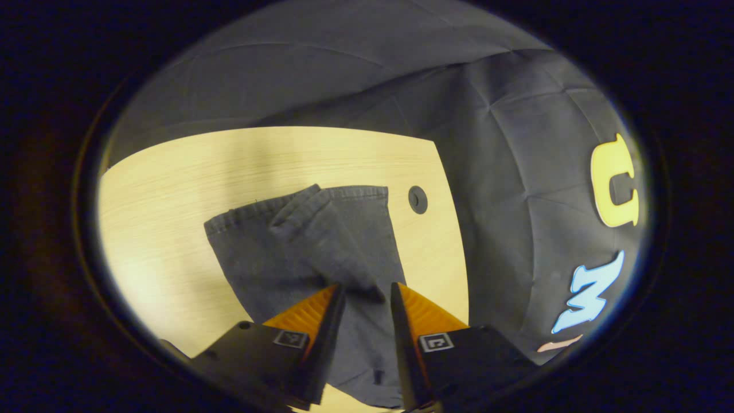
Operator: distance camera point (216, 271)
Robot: ~13.0 centimetres
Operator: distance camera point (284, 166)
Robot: ~19.4 centimetres
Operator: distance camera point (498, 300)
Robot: ~38.6 centimetres
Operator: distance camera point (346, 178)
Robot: ~23.7 centimetres
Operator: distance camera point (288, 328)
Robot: ~6.6 centimetres
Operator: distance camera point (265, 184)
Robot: ~17.8 centimetres
